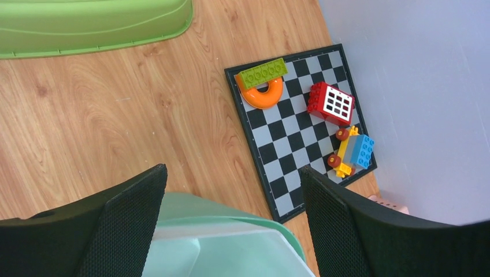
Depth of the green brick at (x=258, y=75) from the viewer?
Roughly 45.3 cm.

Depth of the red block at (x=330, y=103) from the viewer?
Roughly 51.5 cm.

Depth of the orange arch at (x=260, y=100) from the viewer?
Roughly 46.6 cm.

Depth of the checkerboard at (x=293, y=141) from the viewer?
Roughly 50.7 cm.

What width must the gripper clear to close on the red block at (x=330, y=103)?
My estimate is 7.0 cm.

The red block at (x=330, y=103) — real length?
Looks like 10.1 cm.

